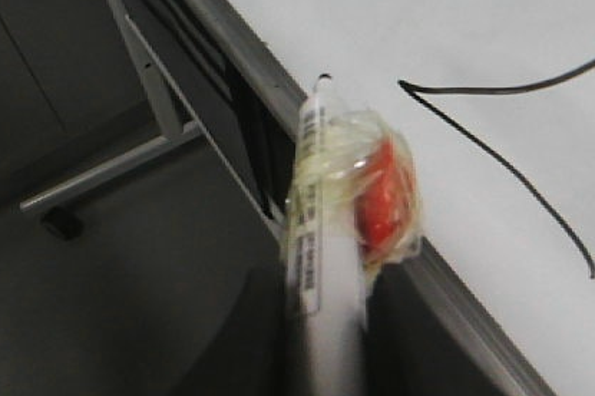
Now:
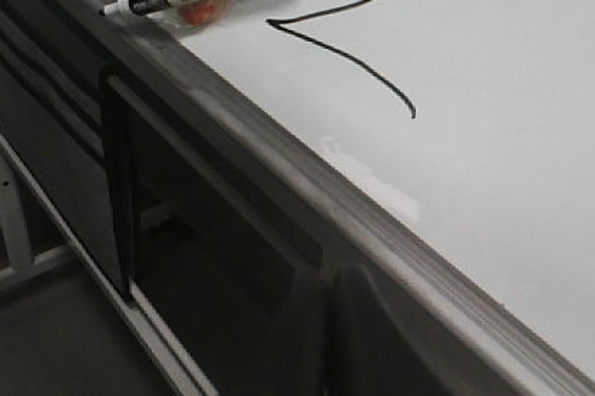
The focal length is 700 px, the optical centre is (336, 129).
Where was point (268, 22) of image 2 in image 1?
[401, 85]
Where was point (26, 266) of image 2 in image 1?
[176, 134]
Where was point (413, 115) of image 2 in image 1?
[592, 274]
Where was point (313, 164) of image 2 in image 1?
[460, 299]
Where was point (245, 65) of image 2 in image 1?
hidden
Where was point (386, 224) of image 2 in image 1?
out of view
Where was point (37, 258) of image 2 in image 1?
[186, 127]
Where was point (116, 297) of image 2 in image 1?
[257, 209]
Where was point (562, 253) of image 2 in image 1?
out of view
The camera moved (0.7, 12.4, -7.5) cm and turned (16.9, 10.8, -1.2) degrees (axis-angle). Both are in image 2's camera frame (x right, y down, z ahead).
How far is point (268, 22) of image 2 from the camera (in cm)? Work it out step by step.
Match in image 1: (401, 85)
Lens distortion: small
Corrected for the turn = (401, 85) rotated by (-16.9, -10.8, 1.2) degrees = (266, 295)
Disparity in y = 295 - 22 = 273 px
Pixels from centre = 295 - 129 = 166 px
Depth = (focal length · move down - pixels from centre · move ahead) / disparity = (700 · 12.4 - 166 · (-7.5)) / 273 = (8680 - (-1245)) / 273 = 9925 / 273 = 36.4 cm
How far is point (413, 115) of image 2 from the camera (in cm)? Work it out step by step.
Match in image 1: (592, 274)
Lens distortion: small
Corrected for the turn = (592, 274) rotated by (-16.9, -10.8, 1.2) degrees = (464, 501)
Disparity in y = 501 - 115 = 386 px
Pixels from centre = 501 - 129 = 372 px
Depth = (focal length · move down - pixels from centre · move ahead) / disparity = (700 · 12.4 - 372 · (-7.5)) / 386 = (8680 - (-2790)) / 386 = 11470 / 386 = 29.7 cm
